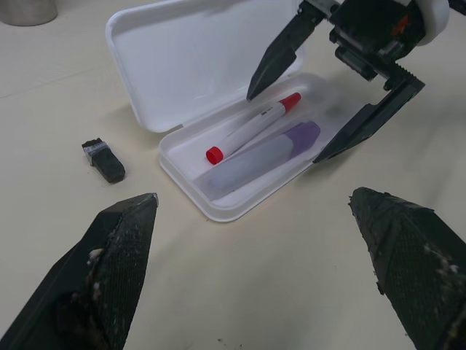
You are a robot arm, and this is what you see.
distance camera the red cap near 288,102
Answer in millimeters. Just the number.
284
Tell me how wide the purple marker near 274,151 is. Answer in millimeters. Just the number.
24
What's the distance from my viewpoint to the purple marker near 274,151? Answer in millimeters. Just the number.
228
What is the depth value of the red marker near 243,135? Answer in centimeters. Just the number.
25.4
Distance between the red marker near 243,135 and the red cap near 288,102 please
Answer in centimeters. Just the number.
6.6
